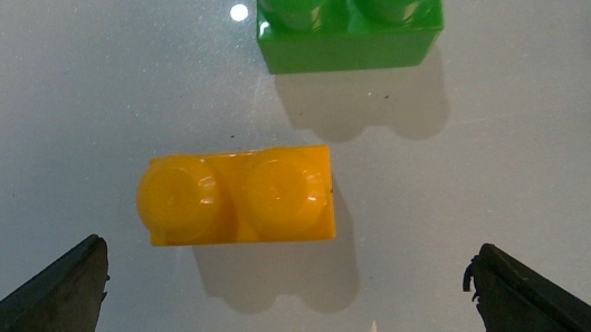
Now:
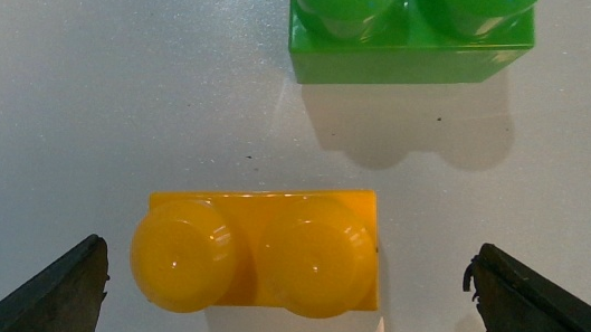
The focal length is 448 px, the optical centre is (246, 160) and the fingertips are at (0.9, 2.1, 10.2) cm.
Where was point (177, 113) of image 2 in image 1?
[172, 103]
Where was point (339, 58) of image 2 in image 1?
[297, 46]
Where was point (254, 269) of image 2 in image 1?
[235, 213]
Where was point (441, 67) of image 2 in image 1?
[380, 50]
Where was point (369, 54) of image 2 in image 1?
[320, 40]
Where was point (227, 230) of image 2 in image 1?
[213, 179]
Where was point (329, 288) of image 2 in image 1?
[289, 209]
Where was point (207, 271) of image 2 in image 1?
[197, 205]
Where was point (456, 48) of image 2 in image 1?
[386, 32]
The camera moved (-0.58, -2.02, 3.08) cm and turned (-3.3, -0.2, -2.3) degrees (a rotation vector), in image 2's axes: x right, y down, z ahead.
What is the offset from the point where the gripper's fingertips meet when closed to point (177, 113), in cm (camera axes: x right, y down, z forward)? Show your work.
Match in image 1: (172, 103)
Lens distortion: small
Without the rotation = (172, 103) rotated by (3.3, 0.2, 2.3) degrees = (176, 74)
Parallax in y = 74 - 113 = -39 px
Pixels from centre = 74 - 160 = -86 px
Depth = (focal length · move down - pixels from centre · move ahead) / parallax = (448 · (-2.02) - (-86) · 3.08) / (-39) = (-904.96 - (-264.88)) / (-39) = -640.08 / (-39) = 16.4 cm
Right of the camera = (x - centre x) · depth / focal length = (177 - 246) · 16.4 / 448 = -2.5 cm
Down from the camera = (y - centre y) · depth / focal length = (113 - 160) · 16.4 / 448 = -1.7 cm
Offset = (right, down, depth) - fingertips = (-2.5, -1.7, 16.4) - (0.9, 2.1, 10.2) = (-3.4, -3.8, 6.2) cm
Is that point where the fingertips would close? no
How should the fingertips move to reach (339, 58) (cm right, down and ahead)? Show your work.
Match in image 1: (297, 46)
Lens distortion: small
Without the rotation = (297, 46) rotated by (3.3, 0.2, 2.3) degrees = (305, 20)
Parallax in y = 20 - 58 = -38 px
Pixels from centre = 20 - 160 = -140 px
Depth = (focal length · move down - pixels from centre · move ahead) / parallax = (448 · (-2.02) - (-140) · 3.08) / (-38) = (-904.96 - (-431.2)) / (-38) = -473.76 / (-38) = 12.5 cm
Right of the camera = (x - centre x) · depth / focal length = (339 - 246) · 12.5 / 448 = 2.6 cm
Down from the camera = (y - centre y) · depth / focal length = (58 - 160) · 12.5 / 448 = -2.8 cm
Offset = (right, down, depth) - fingertips = (2.6, -2.8, 12.5) - (0.9, 2.1, 10.2) = (1.7, -4.9, 2.3) cm
Is that point where the fingertips would close? no
